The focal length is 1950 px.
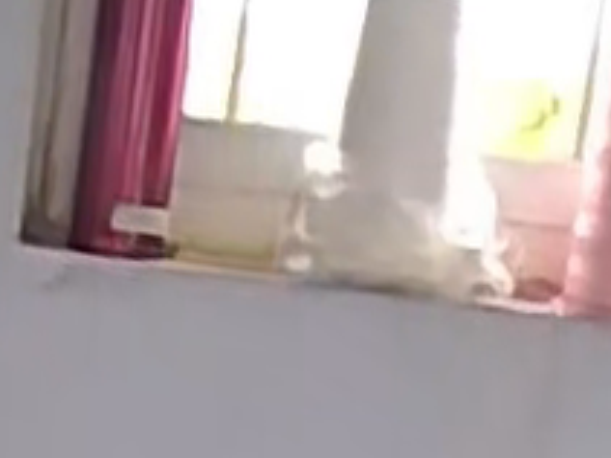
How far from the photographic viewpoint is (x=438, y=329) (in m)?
1.102

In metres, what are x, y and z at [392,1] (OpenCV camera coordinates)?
(0.044, -0.118, 1.038)

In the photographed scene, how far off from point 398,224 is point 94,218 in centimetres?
16.3

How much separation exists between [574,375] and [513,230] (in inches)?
3.57

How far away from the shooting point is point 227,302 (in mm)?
1093

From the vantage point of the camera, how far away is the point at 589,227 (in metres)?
1.103

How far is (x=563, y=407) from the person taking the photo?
1.146 metres

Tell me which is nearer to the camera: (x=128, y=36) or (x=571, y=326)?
(x=128, y=36)

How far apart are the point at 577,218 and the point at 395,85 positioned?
13.2 centimetres

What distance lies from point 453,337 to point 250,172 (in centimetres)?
14.9

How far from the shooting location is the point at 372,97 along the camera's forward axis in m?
1.077

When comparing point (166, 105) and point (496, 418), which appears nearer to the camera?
point (166, 105)

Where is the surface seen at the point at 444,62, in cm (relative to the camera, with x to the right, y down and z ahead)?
(7.2, -8.7, 104.8)

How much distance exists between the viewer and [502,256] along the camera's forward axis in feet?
3.645

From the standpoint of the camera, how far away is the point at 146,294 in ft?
3.544

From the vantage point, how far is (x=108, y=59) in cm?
100.6

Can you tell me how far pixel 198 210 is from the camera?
43.85 inches

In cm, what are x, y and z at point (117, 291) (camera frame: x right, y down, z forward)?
(-10.5, 3.4, 108.7)

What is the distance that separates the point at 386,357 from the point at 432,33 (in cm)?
19.1

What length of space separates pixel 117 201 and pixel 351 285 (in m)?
0.138
